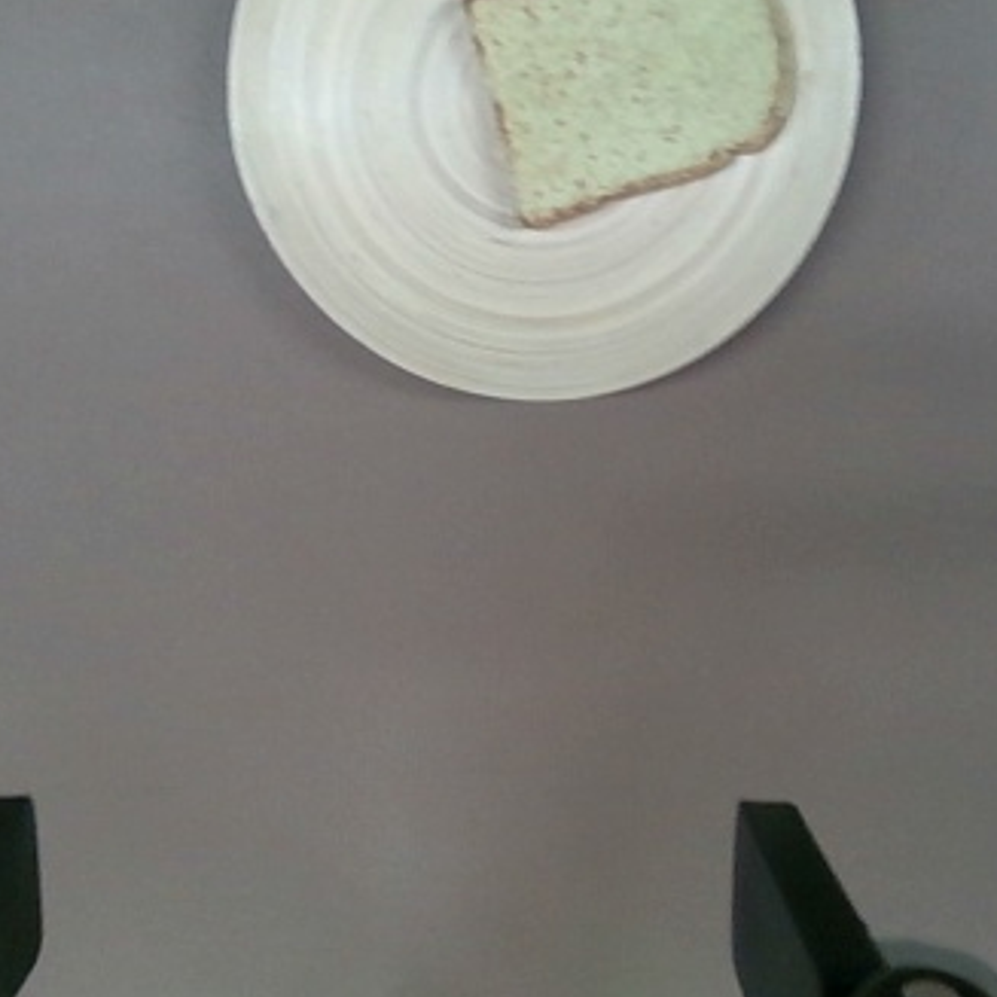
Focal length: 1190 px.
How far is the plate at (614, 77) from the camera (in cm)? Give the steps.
Actual size ≈ 30.4 cm
Endpoints: (230, 77), (858, 77)
Size in the image = 858 - 230 = 628 px
Distance from the camera = focal length * actual size / size in the image = 1190 * 30.4 / 628 = 57.6 cm
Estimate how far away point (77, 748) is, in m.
0.70
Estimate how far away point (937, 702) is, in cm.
65.2
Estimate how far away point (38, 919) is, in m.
0.16
